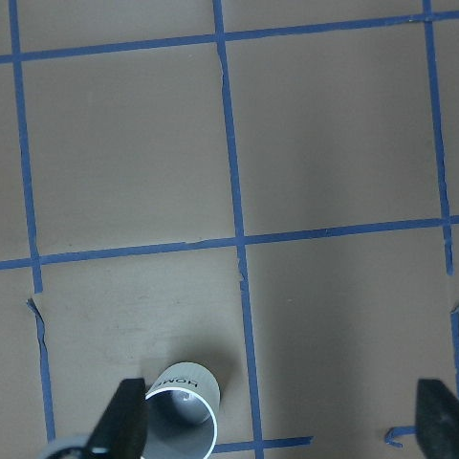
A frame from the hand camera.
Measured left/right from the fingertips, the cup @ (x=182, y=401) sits 8.6 cm left.
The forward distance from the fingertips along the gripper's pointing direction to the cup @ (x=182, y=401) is 33.4 cm.
